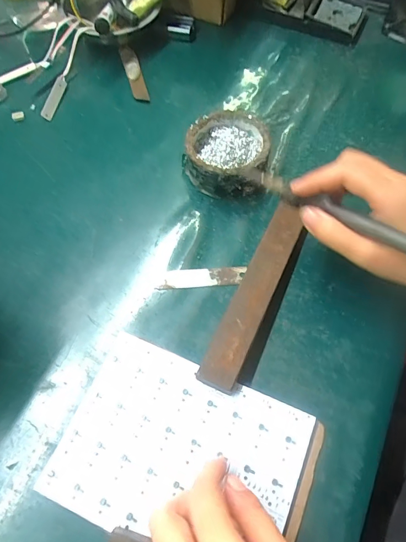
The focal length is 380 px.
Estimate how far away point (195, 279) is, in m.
0.351
